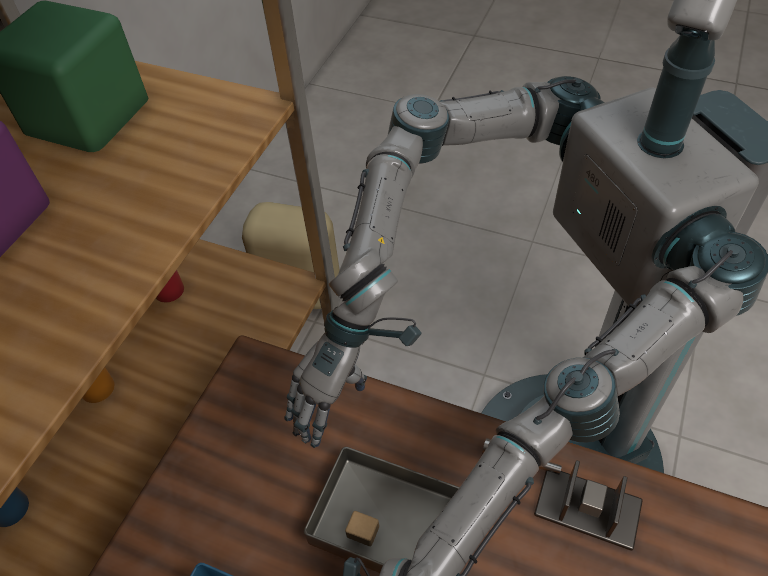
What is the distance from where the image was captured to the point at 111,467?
1483 mm

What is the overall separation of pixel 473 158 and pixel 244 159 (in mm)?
1760

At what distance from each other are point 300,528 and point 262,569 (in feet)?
0.280

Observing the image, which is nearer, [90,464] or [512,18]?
[90,464]

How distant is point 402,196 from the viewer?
1051 millimetres

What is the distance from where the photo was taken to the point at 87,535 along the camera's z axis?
139.6 cm

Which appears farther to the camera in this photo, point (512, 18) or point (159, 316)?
point (512, 18)

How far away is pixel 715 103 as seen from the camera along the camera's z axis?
116.2 centimetres

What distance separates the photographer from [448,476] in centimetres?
120.0

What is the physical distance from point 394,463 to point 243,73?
75.45 inches

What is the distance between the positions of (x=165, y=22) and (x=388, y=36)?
149.1cm

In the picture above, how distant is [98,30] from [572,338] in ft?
5.512

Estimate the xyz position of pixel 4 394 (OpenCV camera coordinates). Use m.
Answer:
(-0.521, 0.146, 0.964)

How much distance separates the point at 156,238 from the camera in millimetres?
1131

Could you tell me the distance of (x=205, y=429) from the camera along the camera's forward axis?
1.275m

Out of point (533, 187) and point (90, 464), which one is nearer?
point (90, 464)

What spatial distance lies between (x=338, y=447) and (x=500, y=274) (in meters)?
1.378

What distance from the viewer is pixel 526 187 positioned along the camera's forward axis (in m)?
2.746

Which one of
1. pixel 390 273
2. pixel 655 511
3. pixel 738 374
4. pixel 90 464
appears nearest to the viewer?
pixel 390 273

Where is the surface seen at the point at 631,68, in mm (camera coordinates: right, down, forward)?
(1121, -995, 3183)

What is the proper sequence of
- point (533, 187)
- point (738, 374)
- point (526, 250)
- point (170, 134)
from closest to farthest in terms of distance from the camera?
point (170, 134) < point (738, 374) < point (526, 250) < point (533, 187)

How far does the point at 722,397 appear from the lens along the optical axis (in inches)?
84.75

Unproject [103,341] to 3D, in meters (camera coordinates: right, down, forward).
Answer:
(-0.404, 0.077, 1.011)
